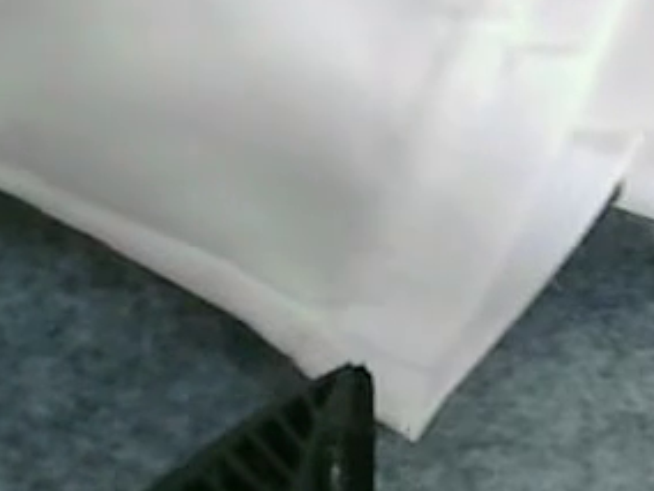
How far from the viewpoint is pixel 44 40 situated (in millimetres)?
151

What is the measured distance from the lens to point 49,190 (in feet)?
0.502

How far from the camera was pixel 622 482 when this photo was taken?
0.475ft

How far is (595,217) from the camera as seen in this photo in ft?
0.487

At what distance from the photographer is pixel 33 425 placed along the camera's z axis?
15.2 cm

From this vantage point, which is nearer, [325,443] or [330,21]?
[325,443]

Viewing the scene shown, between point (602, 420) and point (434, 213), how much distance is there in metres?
0.038

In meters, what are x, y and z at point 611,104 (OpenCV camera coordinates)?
(0.039, -0.019, 0.139)

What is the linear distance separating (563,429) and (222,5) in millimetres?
76

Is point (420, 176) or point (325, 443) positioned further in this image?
point (420, 176)

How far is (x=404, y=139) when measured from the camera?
0.474 ft

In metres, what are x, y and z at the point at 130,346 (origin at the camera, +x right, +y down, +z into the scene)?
(-0.027, 0.014, 0.152)

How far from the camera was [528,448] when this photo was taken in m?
0.146

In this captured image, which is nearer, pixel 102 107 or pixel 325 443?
pixel 325 443

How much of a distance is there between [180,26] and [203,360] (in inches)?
1.84

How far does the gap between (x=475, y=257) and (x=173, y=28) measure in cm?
5.3

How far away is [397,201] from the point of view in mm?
145

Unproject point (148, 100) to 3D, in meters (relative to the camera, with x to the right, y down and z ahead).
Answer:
(-0.025, -0.020, 0.149)

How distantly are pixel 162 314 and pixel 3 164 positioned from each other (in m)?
0.031

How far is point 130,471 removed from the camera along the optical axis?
15.0 cm

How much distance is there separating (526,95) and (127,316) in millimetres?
64
